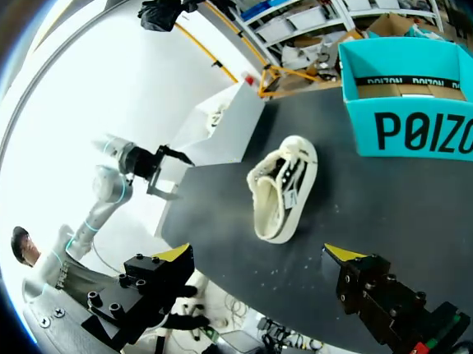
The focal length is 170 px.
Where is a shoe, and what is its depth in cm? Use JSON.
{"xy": [280, 181], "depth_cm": 32.1}
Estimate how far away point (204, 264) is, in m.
0.47
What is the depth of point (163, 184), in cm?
133.6
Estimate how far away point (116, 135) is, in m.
1.10
